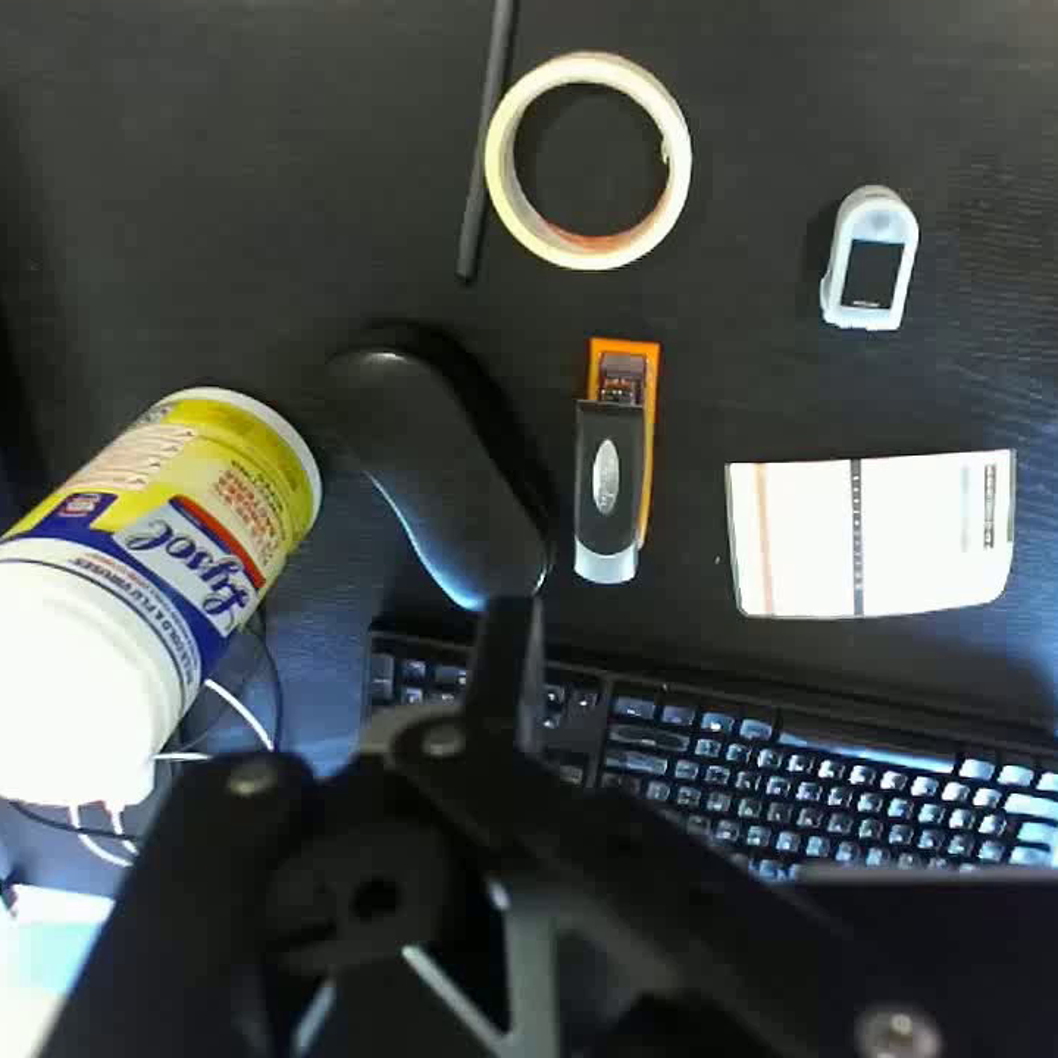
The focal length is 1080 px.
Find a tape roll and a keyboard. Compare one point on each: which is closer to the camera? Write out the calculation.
Tape roll: at (588, 68), depth ≈ 47.5 cm
Keyboard: at (810, 776), depth ≈ 65.5 cm
Comparison: 47.5 < 65.5
Closer: tape roll
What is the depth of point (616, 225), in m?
0.526
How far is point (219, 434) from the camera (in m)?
0.546
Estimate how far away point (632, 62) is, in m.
0.488
